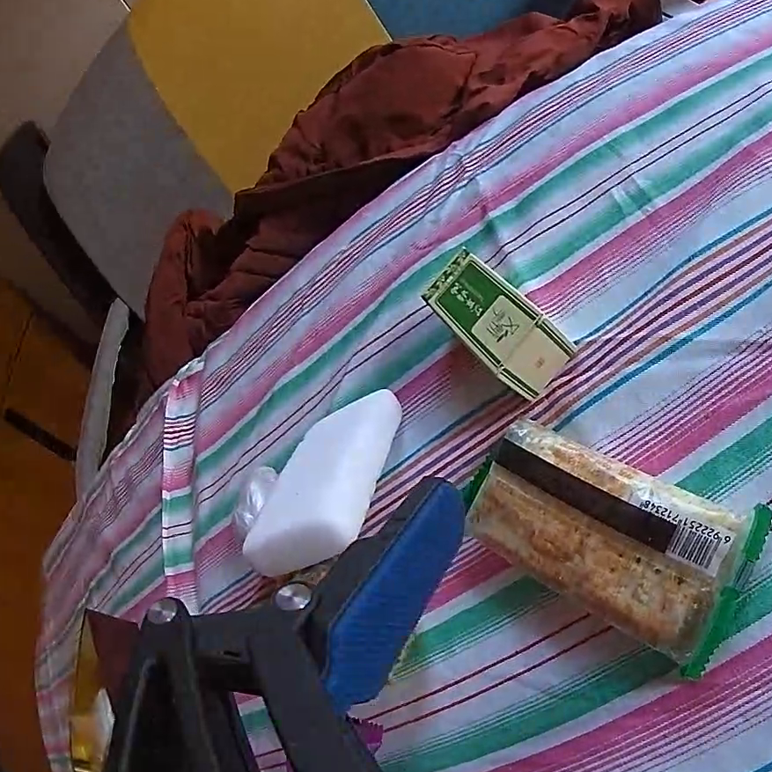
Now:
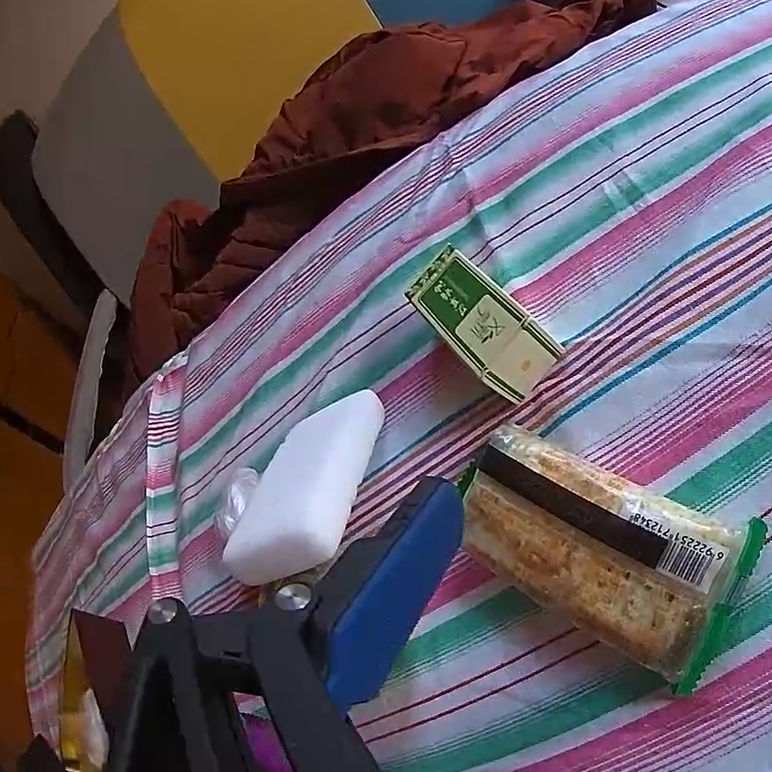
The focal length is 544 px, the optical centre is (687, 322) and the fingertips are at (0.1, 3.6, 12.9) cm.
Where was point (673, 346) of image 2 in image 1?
[681, 343]
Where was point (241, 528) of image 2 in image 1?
[260, 524]
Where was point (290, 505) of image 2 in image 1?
[309, 501]
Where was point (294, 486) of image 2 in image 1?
[312, 483]
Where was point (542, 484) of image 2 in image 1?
[556, 475]
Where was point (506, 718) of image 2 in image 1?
[518, 705]
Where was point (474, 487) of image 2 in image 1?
[490, 479]
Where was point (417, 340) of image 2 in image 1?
[434, 341]
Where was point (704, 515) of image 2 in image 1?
[712, 502]
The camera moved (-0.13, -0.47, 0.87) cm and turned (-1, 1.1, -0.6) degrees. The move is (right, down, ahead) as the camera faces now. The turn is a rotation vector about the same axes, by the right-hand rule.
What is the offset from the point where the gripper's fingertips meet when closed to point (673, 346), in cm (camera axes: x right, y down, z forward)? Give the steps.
In image 1: (681, 343)
Lens distortion: small
Without the rotation = (681, 343) rotated by (1, -1.1, 0.6) degrees = (670, 333)
Shift in y = 333 - 346 = -13 px
Pixels from centre = 333 - 322 = 11 px
Depth = (focal length * move down - pixels from centre * move ahead) / shift = (544 * (-0.47) - 11 * 0.87) / (-13) = (-255.68 - 9.57) / (-13) = -265.25 / (-13) = 20.4 cm
Right of the camera = (x - centre x) * depth / focal length = (673 - 687) * 20.4 / 544 = -0.5 cm
Down from the camera = (y - centre y) * depth / focal length = (346 - 322) * 20.4 / 544 = 0.9 cm
Offset = (right, down, depth) - fingertips = (-0.5, 0.9, 20.4) - (0.1, 3.6, 12.9) = (-0.6, -2.7, 7.5) cm
If I closed now, would that point be between the fingertips? no
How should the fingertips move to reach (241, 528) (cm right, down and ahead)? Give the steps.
In image 1: (260, 524)
Lens distortion: too large to triangulate
Depth by eye: about 14.3 cm
Right of the camera: about -17.0 cm
Down from the camera: about 7.9 cm
Offset = (right, down, depth) - fingertips = (-17.0, 7.9, 14.3) - (0.1, 3.6, 12.9) = (-17.1, 4.3, 1.4) cm
If I closed now, would that point be between the fingertips? no
